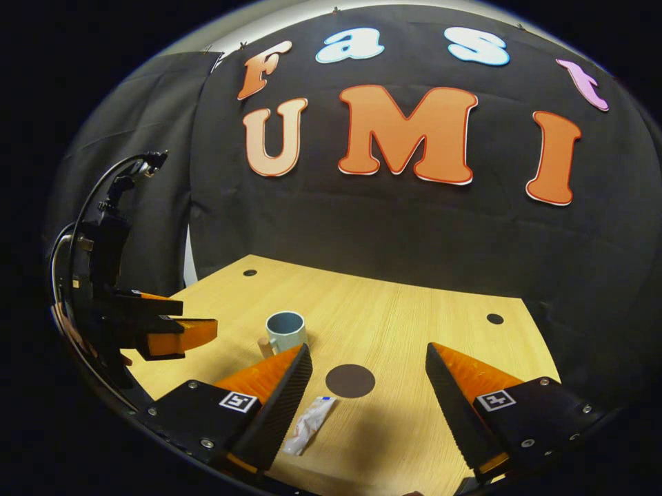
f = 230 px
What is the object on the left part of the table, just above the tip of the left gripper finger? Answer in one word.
Mug
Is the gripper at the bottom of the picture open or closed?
It is open
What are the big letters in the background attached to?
A black curtain
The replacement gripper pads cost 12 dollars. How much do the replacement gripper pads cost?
The replacement gripper pads cost 12 dollars.
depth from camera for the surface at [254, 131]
55.7 cm from the camera.
